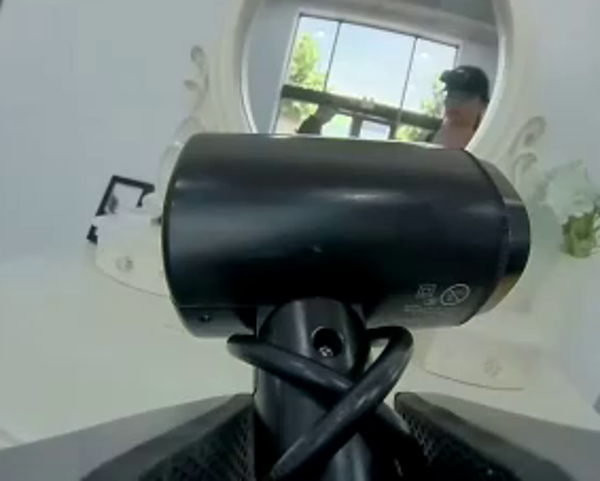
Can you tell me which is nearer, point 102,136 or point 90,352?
point 90,352

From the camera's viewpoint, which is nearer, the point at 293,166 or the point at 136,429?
the point at 136,429

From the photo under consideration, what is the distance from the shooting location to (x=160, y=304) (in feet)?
1.49

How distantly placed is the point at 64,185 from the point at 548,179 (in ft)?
3.31

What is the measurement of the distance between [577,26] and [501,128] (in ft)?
0.92

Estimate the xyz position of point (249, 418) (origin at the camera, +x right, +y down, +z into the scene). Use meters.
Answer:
(-0.018, 0.060, 0.099)

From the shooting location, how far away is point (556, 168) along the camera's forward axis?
1.354 ft

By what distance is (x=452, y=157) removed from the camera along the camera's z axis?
0.12 meters

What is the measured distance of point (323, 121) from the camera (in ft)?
1.78

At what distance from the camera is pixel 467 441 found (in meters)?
0.07

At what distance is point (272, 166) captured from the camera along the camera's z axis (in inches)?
4.27

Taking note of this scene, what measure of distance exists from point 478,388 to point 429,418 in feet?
1.28

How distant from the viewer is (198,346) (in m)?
0.38

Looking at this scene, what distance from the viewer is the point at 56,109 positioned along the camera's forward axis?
67.6 cm

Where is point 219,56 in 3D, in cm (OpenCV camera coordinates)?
(-14.1, -31.6, 50.0)

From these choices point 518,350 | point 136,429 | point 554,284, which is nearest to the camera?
point 136,429

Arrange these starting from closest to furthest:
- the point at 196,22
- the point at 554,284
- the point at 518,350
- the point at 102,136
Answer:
the point at 518,350 < the point at 554,284 < the point at 196,22 < the point at 102,136

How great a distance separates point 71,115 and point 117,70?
0.17 meters

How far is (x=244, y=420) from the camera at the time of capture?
0.10 metres

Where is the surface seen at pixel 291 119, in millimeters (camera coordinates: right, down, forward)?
(-16, -215, 549)

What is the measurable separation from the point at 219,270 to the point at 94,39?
85.1 cm

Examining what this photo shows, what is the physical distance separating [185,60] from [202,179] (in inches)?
24.05

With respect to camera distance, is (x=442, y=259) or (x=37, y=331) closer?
(x=442, y=259)
